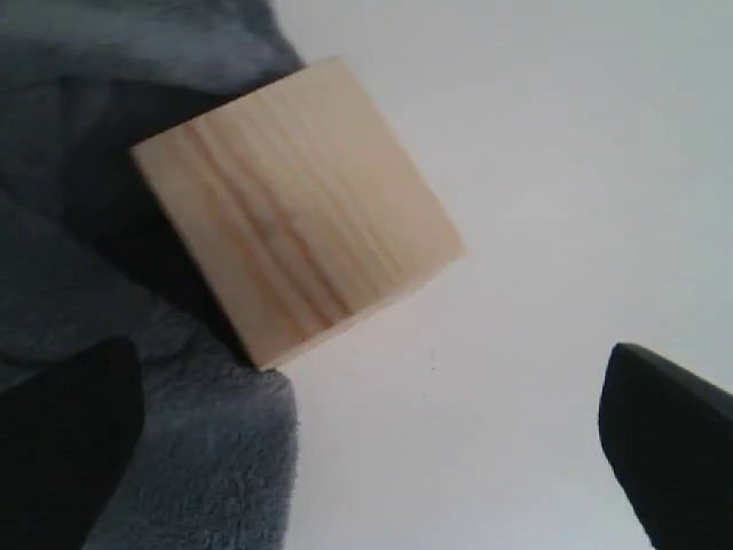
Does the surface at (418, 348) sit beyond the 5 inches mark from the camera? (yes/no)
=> Yes.
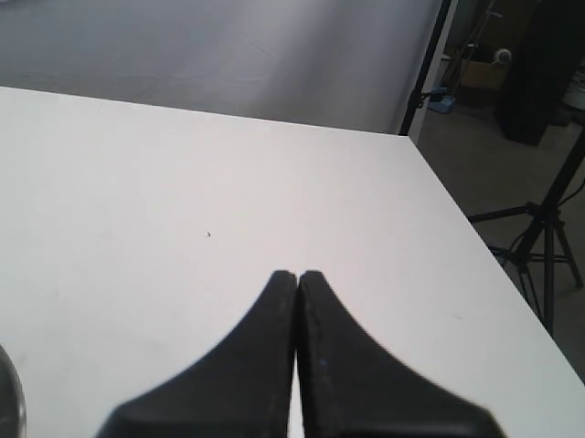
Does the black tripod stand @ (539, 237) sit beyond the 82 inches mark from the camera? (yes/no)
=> No.
